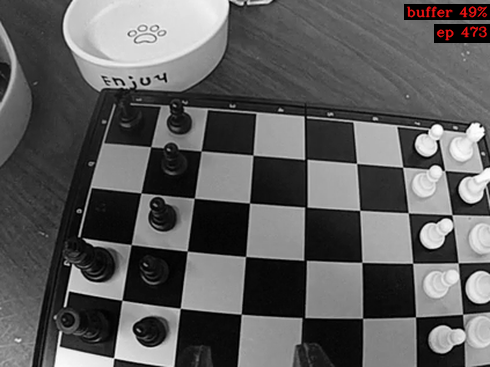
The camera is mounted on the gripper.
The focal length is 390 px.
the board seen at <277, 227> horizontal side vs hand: right
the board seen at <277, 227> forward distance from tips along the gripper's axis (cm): 11.9
